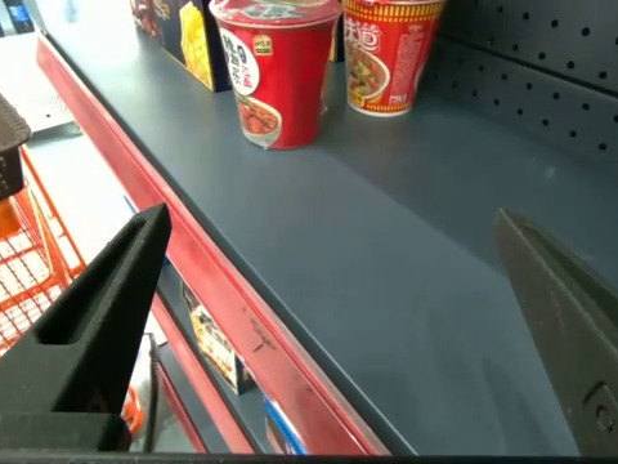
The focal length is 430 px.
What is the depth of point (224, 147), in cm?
38.5
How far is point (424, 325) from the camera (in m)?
0.250
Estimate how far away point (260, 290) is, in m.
0.277
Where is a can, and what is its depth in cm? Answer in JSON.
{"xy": [390, 27], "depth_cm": 37.6}
